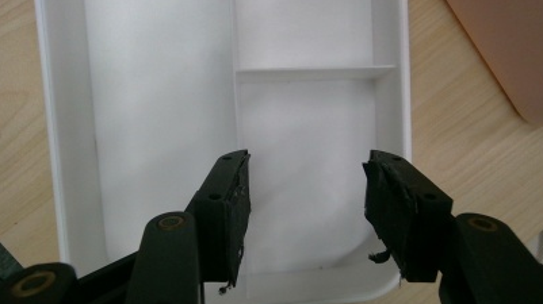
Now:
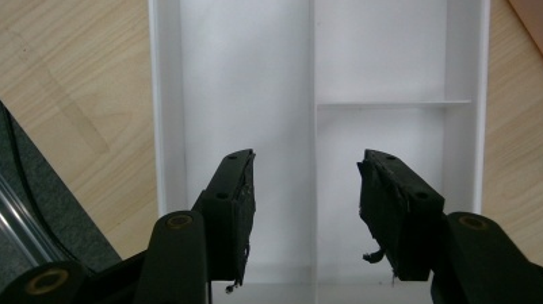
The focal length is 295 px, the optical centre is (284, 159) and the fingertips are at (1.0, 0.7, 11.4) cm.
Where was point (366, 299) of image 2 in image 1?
[304, 284]
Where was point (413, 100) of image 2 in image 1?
[340, 66]
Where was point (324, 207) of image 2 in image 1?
[255, 187]
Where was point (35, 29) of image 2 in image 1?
out of view
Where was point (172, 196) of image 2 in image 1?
[75, 193]
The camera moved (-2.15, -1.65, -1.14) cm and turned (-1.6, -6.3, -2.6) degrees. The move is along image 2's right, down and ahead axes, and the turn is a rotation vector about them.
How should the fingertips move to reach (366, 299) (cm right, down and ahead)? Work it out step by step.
Match in image 1: (304, 284)
Lens distortion: small
Corrected for the turn = (304, 284) rotated by (1.6, 6.3, 2.6) degrees = (331, 277)
Disparity in x = 331 − 366 = -35 px
Pixels from centre = 331 − 284 = 47 px
Depth = (focal length × move right − pixels from centre × move ahead) / disparity = (295 × (-2.15) − 47 × (-1.14)) / (-35) = (-634.25 − (-53.58)) / (-35) = -580.67 / (-35) = 16.6 cm
Right of the camera = (x − centre x) × depth / focal length = (366 − 284) × 16.6 / 295 = 4.6 cm
Down from the camera = (y − centre y) × depth / focal length = (299 − 159) × 16.6 / 295 = 7.9 cm
Offset = (right, down, depth) − fingertips = (4.6, 7.9, 16.6) − (1.0, 0.7, 11.4) = (3.6, 7.2, 5.2) cm
Between the fingers? no
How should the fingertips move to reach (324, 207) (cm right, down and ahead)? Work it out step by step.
Match in image 1: (255, 187)
Lens distortion: small
Corrected for the turn = (255, 187) rotated by (1.6, 6.3, 2.6) degrees = (287, 178)
Disparity in x = 287 − 324 = -37 px
Pixels from centre = 287 − 284 = 3 px
Depth = (focal length × move right − pixels from centre × move ahead) / disparity = (295 × (-2.15) − 3 × (-1.14)) / (-37) = (-634.25 − (-3.42)) / (-37) = -630.83 / (-37) = 17.0 cm
Right of the camera = (x − centre x) × depth / focal length = (324 − 284) × 17.0 / 295 = 2.3 cm
Down from the camera = (y − centre y) × depth / focal length = (207 − 159) × 17.0 / 295 = 2.8 cm
Offset = (right, down, depth) − fingertips = (2.3, 2.8, 17.0) − (1.0, 0.7, 11.4) = (1.3, 2.1, 5.6) cm
Between the fingers? no
